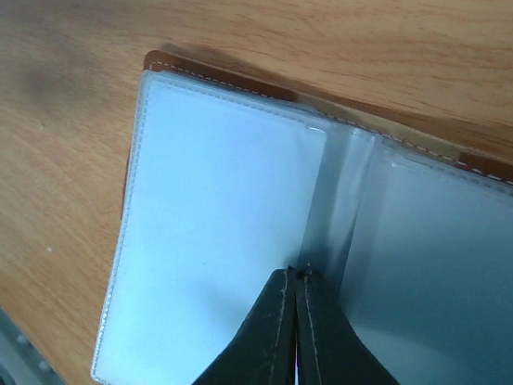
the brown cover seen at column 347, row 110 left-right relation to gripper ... Right
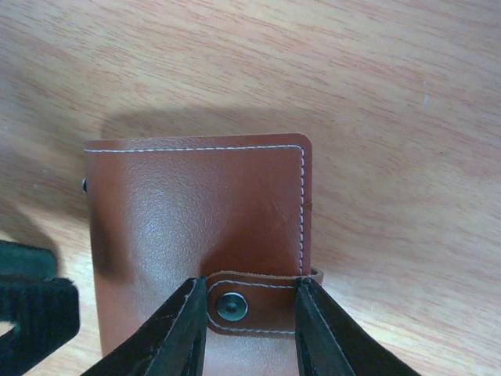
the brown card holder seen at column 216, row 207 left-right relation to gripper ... Left
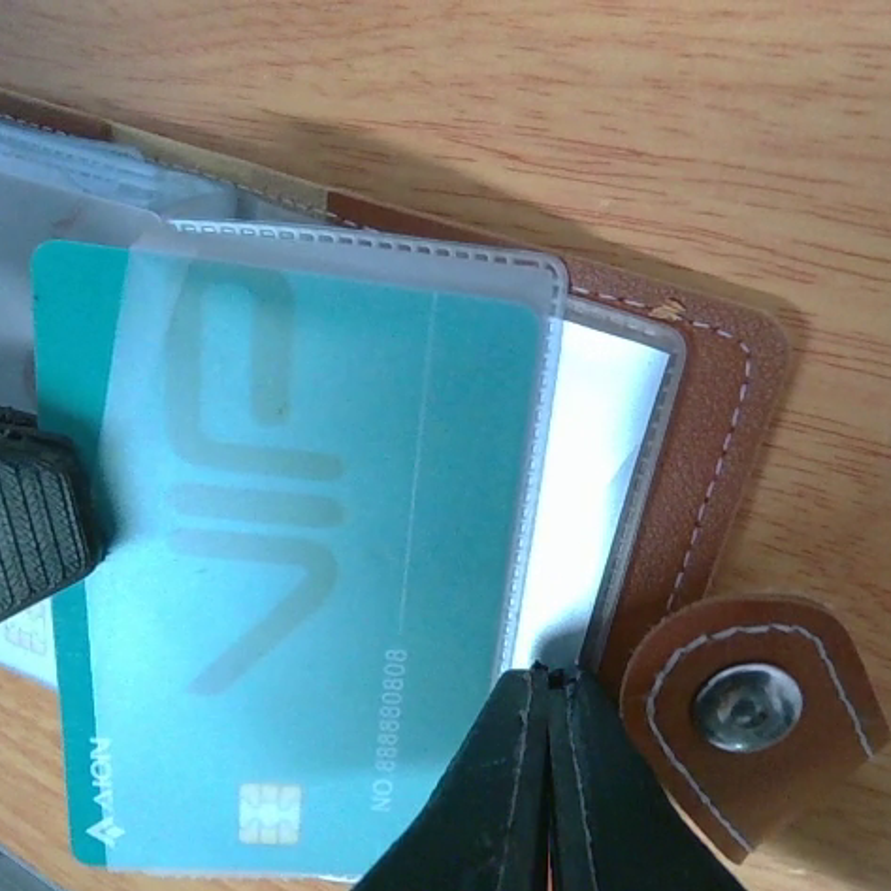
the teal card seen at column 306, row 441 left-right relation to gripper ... Left
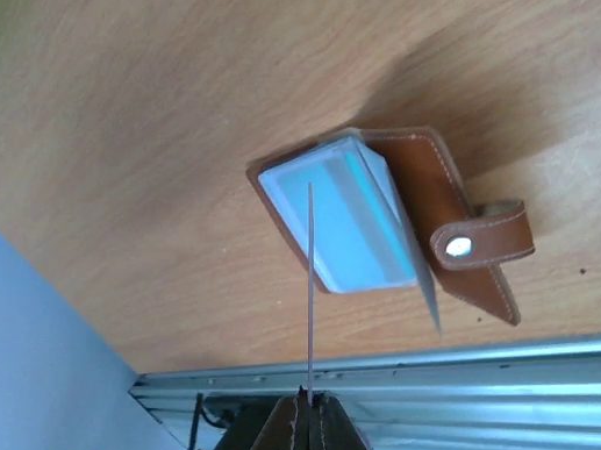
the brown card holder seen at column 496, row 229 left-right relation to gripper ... Right
